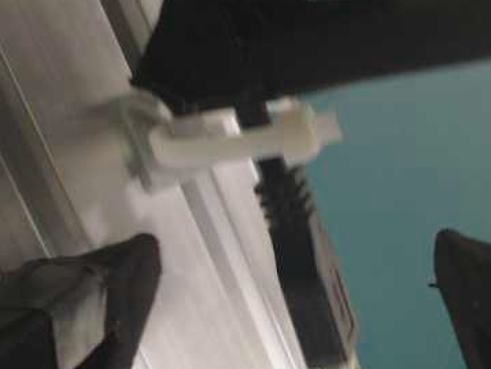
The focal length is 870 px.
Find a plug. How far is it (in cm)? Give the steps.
Location: (317, 301)
Opposite edges: (274, 161), (338, 367)
Size in the image = √((338 - 274)² + (367 - 161)²) = 216 px
Real size ≈ 3.7 cm
Depth = focal length × real size / size in the image = 870 × 3.7 / 216 = 14.9 cm
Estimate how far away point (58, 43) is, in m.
0.161
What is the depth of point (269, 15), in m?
0.133
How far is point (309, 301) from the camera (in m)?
0.145
